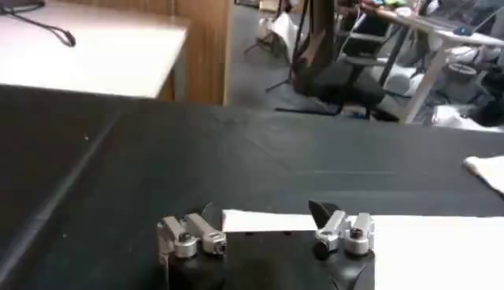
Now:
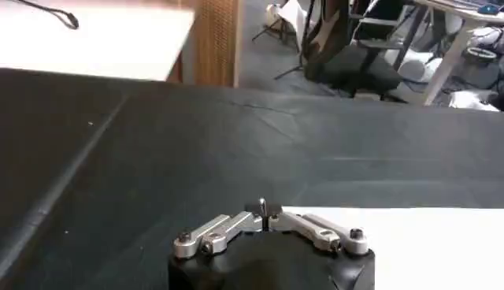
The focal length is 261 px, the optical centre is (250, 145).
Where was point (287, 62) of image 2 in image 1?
[278, 75]
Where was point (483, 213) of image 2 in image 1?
[437, 219]
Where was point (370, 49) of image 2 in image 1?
[355, 65]
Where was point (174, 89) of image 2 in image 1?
[165, 106]
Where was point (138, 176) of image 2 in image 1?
[130, 186]
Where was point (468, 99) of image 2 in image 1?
[449, 113]
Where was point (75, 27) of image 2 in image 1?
[72, 44]
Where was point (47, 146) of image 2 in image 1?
[46, 159]
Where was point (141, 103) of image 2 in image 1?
[134, 119]
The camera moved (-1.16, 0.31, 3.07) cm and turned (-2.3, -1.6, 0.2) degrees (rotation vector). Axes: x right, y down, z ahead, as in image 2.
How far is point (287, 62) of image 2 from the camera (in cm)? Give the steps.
Same point in image 1: (278, 75)
Lens distortion: small
Without the rotation = (278, 75) rotated by (2.3, 1.6, -0.2) degrees = (286, 63)
Disparity in x = 286 - 287 = -1 px, too small to triangulate
Depth by eye: about 279.2 cm
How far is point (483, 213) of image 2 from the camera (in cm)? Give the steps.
Same point in image 1: (437, 219)
Lens distortion: small
Without the rotation = (437, 219) rotated by (2.3, 1.6, -0.2) degrees = (446, 209)
Disparity in x = 446 - 483 = -37 px
Pixels from centre = 446 - 250 = 196 px
Depth = (focal length * move right - pixels from centre * move ahead) / disparity = (261 * (-1.16) - 196 * 3.07) / (-37) = (-302.76 - 601.72) / (-37) = -904.48 / (-37) = 24.4 cm
